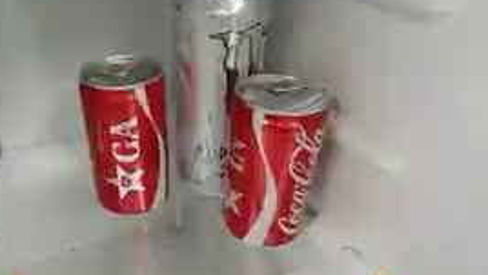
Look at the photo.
Any idea how wide the red-and-white can near (122, 88) is? Measure in cm.
Around 5.2 cm, I'd say.
Quick check: how far is the tall silver can near (223, 10) from the red-and-white can near (122, 88)? Measure in cm.
Around 7.6 cm.
Longest visible extent of the red-and-white can near (122, 88)? Measure in cm.
It's about 11.1 cm long.
Tell me the distance from the camera to the red-and-white can near (122, 88). Measure in cm.
Close to 26.7 cm.
